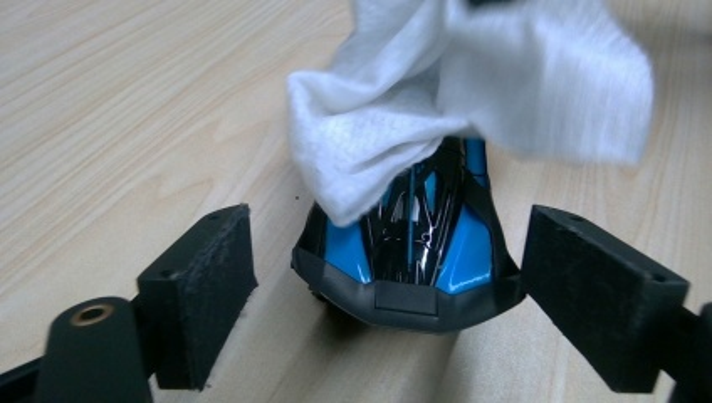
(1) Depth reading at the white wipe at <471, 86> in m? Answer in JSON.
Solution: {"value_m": 0.106}
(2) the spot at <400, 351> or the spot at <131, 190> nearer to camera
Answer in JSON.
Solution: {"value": "spot at <400, 351>"}
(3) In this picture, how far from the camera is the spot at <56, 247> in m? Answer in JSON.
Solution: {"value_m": 0.141}
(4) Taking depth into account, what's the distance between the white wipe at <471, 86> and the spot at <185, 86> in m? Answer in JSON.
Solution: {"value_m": 0.157}
